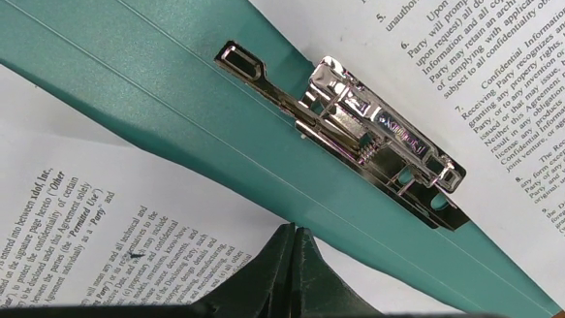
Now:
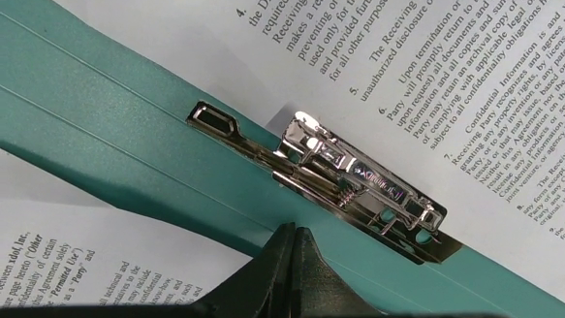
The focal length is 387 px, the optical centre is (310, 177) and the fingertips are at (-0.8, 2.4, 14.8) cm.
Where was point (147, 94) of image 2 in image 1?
[176, 33]
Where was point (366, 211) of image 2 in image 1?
[384, 172]
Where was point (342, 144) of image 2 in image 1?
[368, 93]
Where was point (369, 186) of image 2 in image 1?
[392, 138]
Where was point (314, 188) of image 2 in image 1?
[335, 142]
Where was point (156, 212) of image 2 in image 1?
[178, 157]
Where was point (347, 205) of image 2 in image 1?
[366, 162]
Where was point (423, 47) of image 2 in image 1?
out of view
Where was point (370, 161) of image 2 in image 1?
[394, 112]
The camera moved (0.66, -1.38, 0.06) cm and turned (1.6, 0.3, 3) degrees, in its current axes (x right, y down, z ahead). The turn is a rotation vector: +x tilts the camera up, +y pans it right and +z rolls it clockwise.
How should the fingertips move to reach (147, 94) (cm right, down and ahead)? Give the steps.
Same point in image 1: (176, 33)
Lens distortion: small
Corrected for the turn = (176, 33) rotated by (-1.6, -0.3, -3) degrees = (168, 52)
Disparity in y = 52 - 94 = -42 px
Pixels from centre = 52 - 177 = -125 px
Depth = (focal length * move down - pixels from centre * move ahead) / disparity = (387 * (-1.38) - (-125) * 0.06) / (-42) = (-534.06 - (-7.5)) / (-42) = -526.56 / (-42) = 12.5 cm
Right of the camera = (x - centre x) * depth / focal length = (147 - 310) * 12.5 / 387 = -5.3 cm
Down from the camera = (y - centre y) * depth / focal length = (94 - 177) * 12.5 / 387 = -2.7 cm
From the fingertips = (right, down, depth) - fingertips = (-5.3, -2.7, 12.5) - (-0.8, 2.4, 14.8) = (-4.5, -5.1, -2.3) cm
Between the fingers? no
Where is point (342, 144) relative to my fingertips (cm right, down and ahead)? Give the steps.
Same point in image 1: (368, 93)
Lens distortion: small
Corrected for the turn = (368, 93) rotated by (-1.6, -0.3, -3) degrees = (361, 101)
Disparity in y = 101 - 144 = -43 px
Pixels from centre = 101 - 177 = -76 px
Depth = (focal length * move down - pixels from centre * move ahead) / disparity = (387 * (-1.38) - (-76) * 0.06) / (-43) = (-534.06 - (-4.56)) / (-43) = -529.5 / (-43) = 12.3 cm
Right of the camera = (x - centre x) * depth / focal length = (342 - 310) * 12.3 / 387 = 1.0 cm
Down from the camera = (y - centre y) * depth / focal length = (144 - 177) * 12.3 / 387 = -1.0 cm
From the fingertips = (right, down, depth) - fingertips = (1.0, -1.0, 12.3) - (-0.8, 2.4, 14.8) = (1.8, -3.4, -2.5) cm
Between the fingers? no
